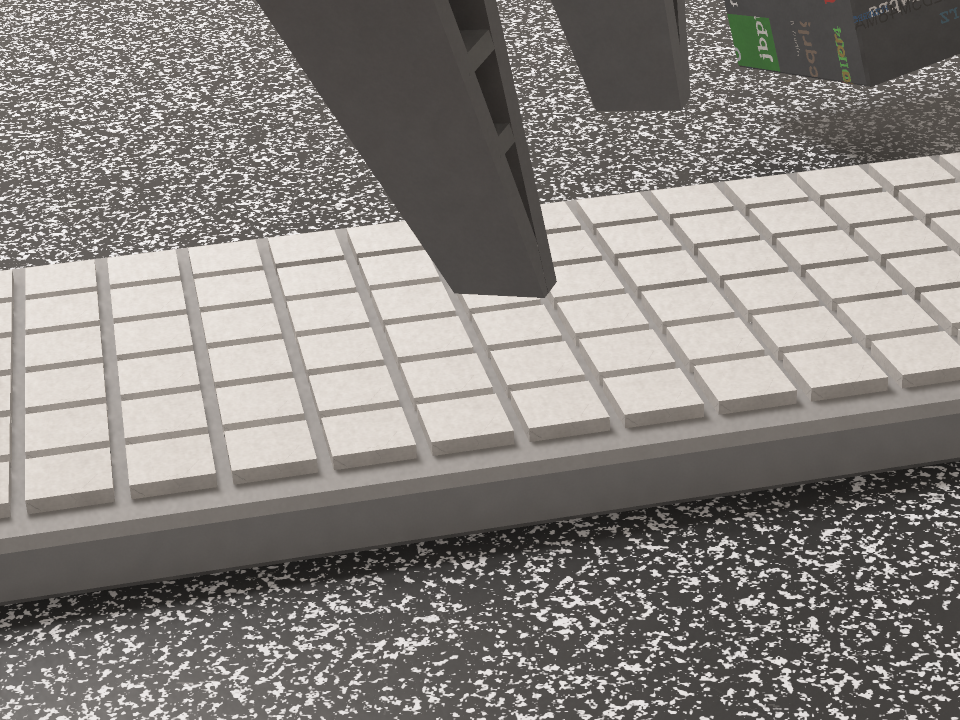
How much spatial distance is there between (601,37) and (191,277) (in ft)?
0.652

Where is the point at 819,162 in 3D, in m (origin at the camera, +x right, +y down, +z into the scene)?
(0.094, -0.055, 0.537)

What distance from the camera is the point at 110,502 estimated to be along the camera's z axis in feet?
1.179

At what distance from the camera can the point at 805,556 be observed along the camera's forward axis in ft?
1.172

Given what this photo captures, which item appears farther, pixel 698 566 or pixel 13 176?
pixel 13 176

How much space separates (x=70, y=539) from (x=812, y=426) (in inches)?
5.58

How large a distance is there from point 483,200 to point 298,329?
7.29 inches

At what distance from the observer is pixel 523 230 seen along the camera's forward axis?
238 millimetres

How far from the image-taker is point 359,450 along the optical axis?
1.202 ft

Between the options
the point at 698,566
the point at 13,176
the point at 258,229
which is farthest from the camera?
the point at 13,176

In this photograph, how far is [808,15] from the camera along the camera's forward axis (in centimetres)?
52.1

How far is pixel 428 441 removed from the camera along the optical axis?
1.221 ft

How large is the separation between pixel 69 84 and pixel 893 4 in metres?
0.274

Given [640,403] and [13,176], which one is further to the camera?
[13,176]

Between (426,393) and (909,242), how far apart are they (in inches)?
4.99

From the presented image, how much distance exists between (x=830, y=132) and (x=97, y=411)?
0.258 m

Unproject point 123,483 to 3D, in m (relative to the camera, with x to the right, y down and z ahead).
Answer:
(-0.067, 0.023, 0.365)

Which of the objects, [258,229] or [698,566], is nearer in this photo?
[698,566]

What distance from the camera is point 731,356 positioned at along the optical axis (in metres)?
0.396

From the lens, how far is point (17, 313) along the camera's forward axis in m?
0.438

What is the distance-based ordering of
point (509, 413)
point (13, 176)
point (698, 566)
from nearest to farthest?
point (698, 566) < point (509, 413) < point (13, 176)

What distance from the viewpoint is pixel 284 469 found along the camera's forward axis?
0.364 m

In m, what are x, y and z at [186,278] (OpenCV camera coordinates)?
(-0.068, -0.019, 0.451)
